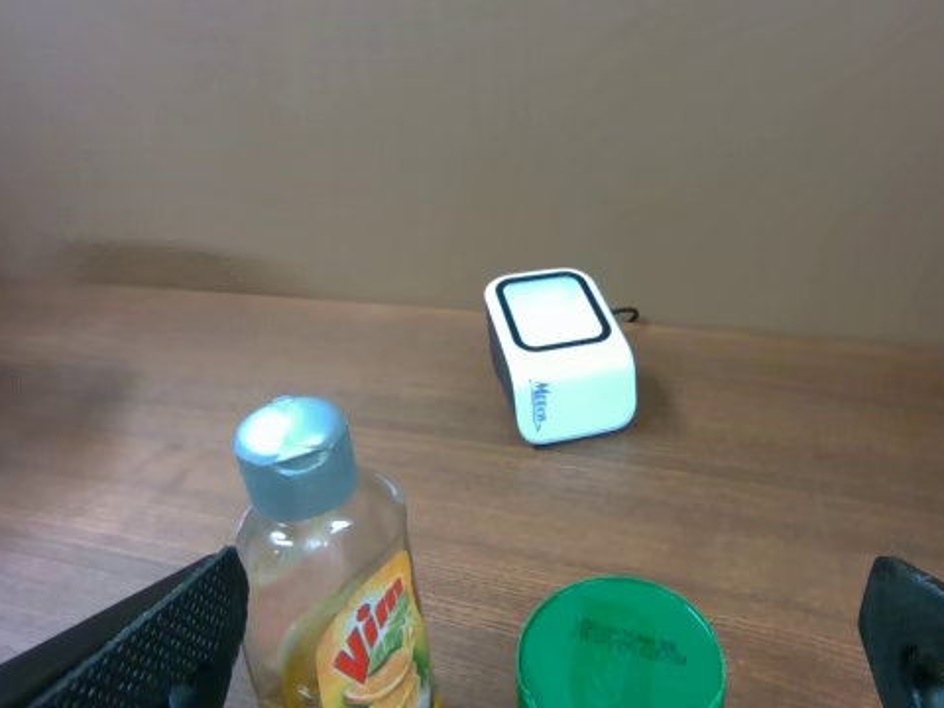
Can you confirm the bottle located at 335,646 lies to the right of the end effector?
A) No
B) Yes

A

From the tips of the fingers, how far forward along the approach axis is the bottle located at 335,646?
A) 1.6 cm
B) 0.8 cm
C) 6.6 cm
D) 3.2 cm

C

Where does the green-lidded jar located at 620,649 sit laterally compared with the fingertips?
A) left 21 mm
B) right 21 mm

B

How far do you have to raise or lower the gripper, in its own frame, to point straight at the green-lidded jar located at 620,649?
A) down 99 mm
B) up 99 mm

A

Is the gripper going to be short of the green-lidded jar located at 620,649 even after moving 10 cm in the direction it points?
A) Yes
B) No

B

